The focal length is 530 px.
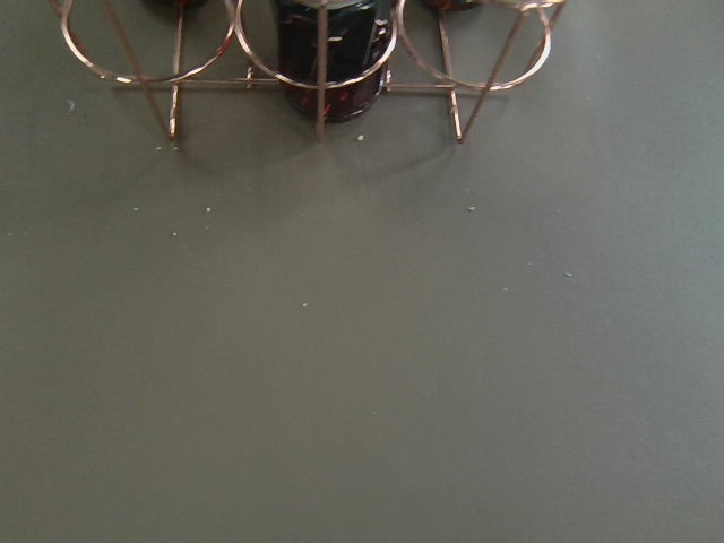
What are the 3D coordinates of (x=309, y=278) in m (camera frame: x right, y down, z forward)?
(-0.031, 0.002, 0.302)

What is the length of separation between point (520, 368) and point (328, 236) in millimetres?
134

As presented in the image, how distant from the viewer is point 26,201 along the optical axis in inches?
11.78

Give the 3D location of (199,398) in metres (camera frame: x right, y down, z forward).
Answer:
(-0.086, 0.065, 0.277)

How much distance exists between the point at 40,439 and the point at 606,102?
39.7 cm

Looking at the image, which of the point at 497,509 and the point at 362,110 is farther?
the point at 362,110

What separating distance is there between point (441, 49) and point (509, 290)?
0.566 feet

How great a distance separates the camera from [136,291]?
0.290 metres

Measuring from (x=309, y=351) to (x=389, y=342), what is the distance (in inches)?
1.77

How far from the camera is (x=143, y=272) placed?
0.293 metres

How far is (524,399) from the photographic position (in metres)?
0.293

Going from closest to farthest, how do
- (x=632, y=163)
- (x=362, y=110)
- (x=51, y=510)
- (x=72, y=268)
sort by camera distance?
(x=51, y=510) < (x=72, y=268) < (x=362, y=110) < (x=632, y=163)

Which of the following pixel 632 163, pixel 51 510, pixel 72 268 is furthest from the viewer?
pixel 632 163

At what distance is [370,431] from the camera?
280 millimetres

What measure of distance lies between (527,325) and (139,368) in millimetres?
217

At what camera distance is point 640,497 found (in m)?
0.282

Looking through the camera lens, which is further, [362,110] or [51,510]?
[362,110]

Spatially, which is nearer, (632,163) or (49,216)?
(49,216)

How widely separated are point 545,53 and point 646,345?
20.4cm

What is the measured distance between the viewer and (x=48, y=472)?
25.9cm

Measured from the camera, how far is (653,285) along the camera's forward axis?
0.321 metres

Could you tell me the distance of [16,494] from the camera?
0.836 feet

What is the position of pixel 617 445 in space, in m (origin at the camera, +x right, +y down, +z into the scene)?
(0.140, 0.094, 0.290)
